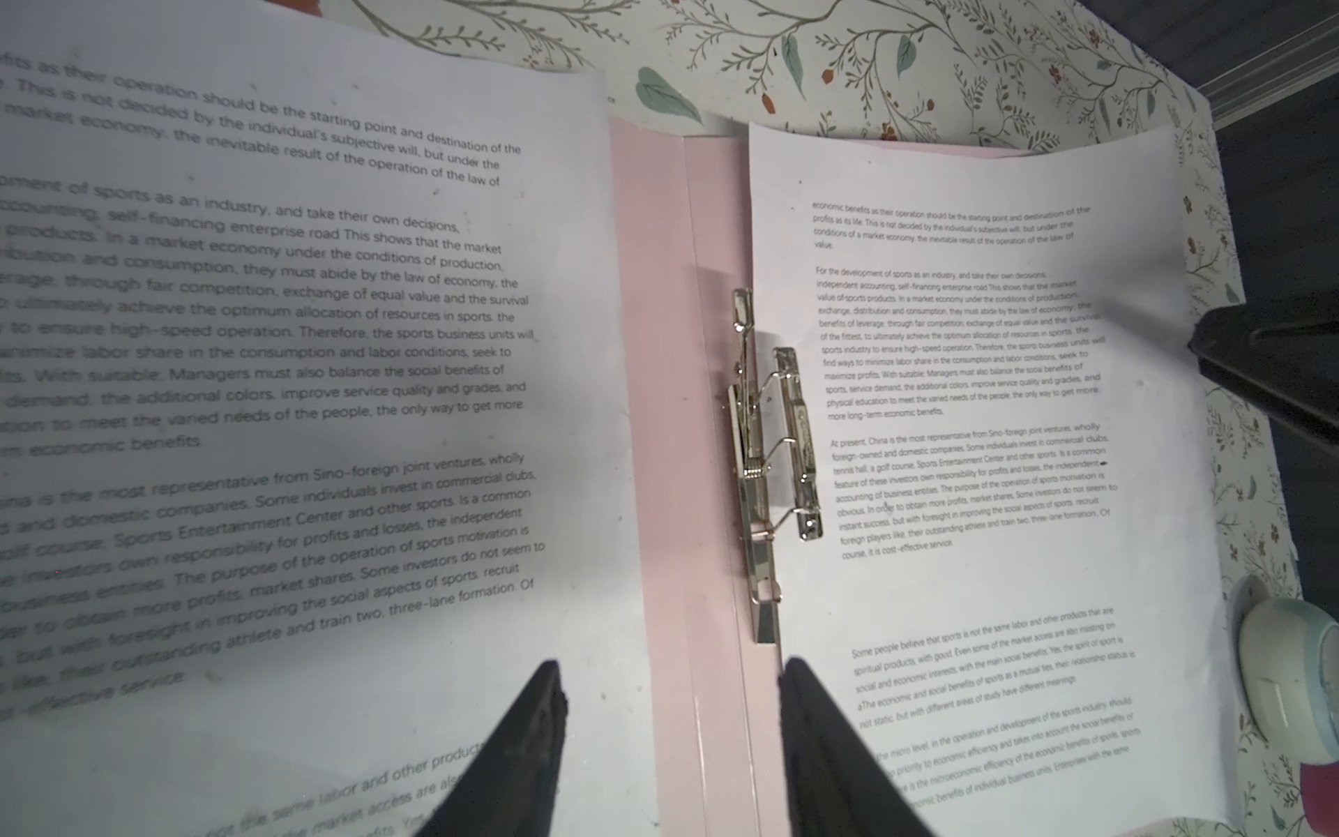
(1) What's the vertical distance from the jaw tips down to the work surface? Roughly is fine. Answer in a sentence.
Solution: The tips are 69mm up.
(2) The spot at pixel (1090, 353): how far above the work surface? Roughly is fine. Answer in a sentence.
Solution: Its height is 41mm.
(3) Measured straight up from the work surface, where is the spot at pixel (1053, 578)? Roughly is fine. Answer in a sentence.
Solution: It's 25mm up.
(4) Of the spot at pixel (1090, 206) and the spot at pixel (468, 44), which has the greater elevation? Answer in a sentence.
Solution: The spot at pixel (1090, 206) is higher.
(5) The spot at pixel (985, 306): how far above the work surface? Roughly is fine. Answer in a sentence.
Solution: Its height is 27mm.
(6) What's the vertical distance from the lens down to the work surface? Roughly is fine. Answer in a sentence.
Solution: The camera is at 162mm.
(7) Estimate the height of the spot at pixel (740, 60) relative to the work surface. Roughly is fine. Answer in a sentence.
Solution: It's 0mm up.
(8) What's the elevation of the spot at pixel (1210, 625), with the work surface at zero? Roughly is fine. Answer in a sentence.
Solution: Its height is 43mm.
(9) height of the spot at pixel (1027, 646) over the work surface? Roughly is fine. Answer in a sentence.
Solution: Its height is 19mm.
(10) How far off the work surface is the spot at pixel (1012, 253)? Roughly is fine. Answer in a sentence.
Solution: Its height is 33mm.
